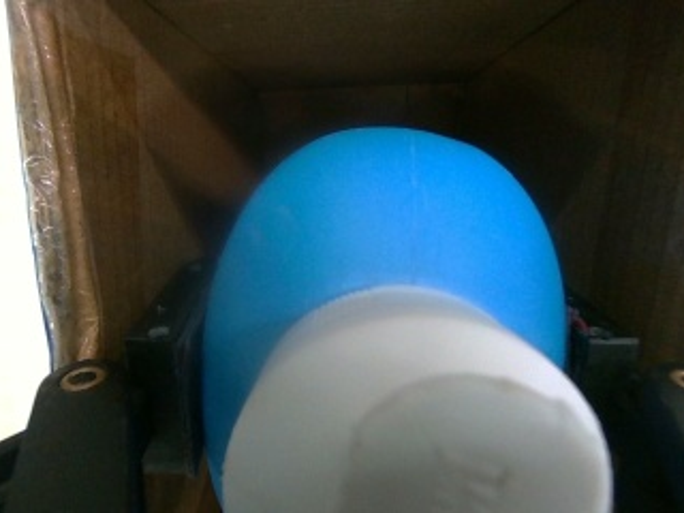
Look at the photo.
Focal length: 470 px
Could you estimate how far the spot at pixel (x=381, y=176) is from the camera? About 3.0 inches.
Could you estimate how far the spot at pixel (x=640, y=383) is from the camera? About 2.8 inches.
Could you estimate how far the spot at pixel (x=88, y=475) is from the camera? About 2.0 inches.
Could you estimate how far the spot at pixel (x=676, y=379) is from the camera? About 2.8 inches.
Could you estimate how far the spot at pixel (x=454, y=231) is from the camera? About 3.0 inches.
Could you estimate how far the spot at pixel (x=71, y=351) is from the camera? About 2.9 inches.
